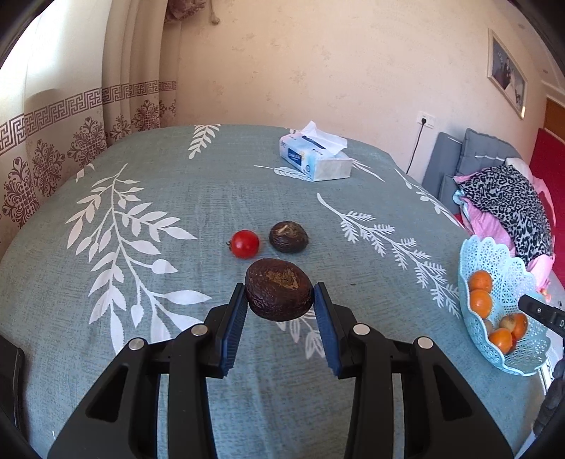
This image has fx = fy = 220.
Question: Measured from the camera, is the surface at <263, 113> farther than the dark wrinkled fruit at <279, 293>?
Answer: Yes

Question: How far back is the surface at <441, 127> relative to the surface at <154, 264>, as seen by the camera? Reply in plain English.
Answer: Relative to the camera, the surface at <441, 127> is deeper than the surface at <154, 264> by 92.8 centimeters.

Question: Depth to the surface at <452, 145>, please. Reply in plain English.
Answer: The camera's distance to the surface at <452, 145> comes out to 110.6 centimeters.

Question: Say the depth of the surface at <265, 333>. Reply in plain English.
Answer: In camera coordinates, the surface at <265, 333> has a depth of 15.8 centimeters.

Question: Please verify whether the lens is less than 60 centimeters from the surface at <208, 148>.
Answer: Yes

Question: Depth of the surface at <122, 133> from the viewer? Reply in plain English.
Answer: Relative to the camera, the surface at <122, 133> sits at a depth of 46.1 centimeters.

